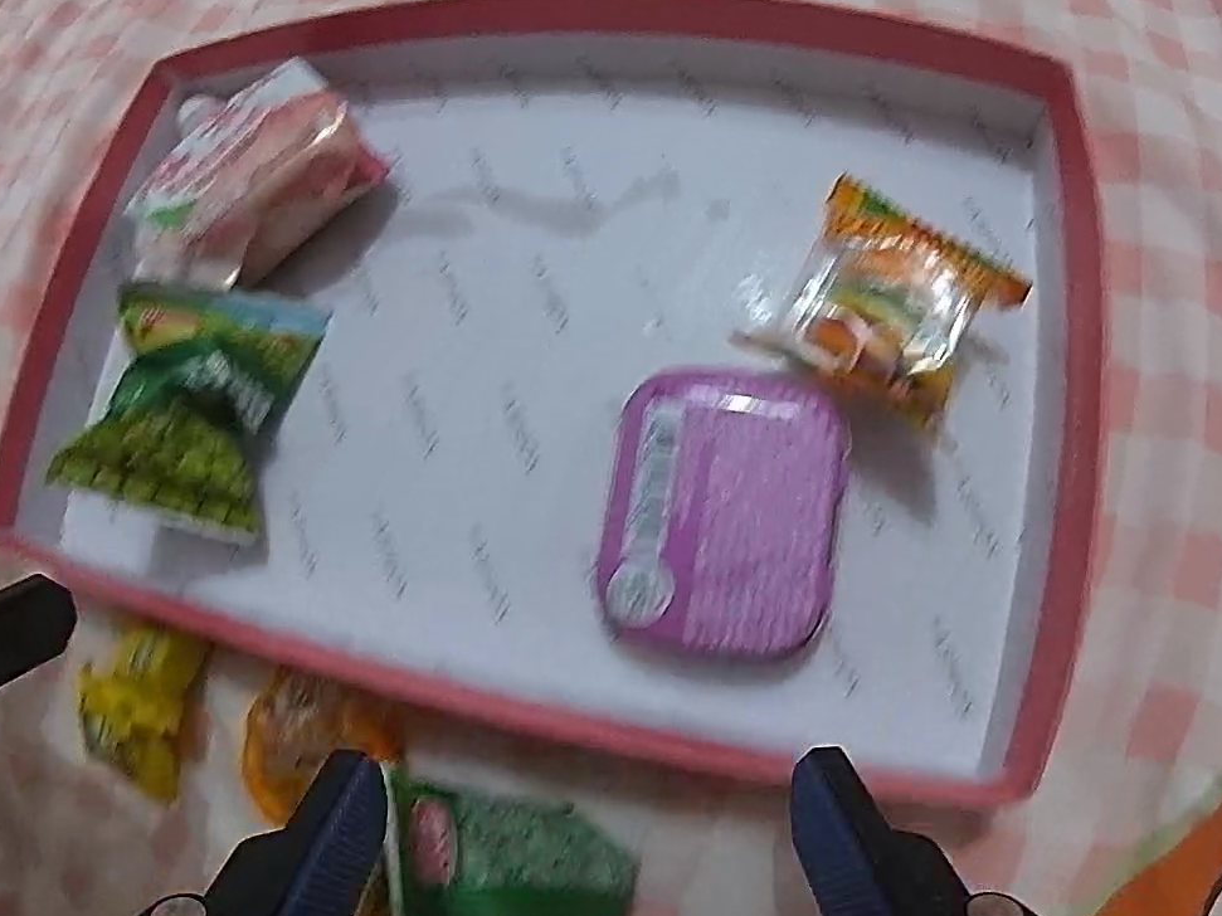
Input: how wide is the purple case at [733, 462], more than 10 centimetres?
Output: no
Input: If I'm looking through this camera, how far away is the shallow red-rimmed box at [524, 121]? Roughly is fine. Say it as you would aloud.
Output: nineteen centimetres
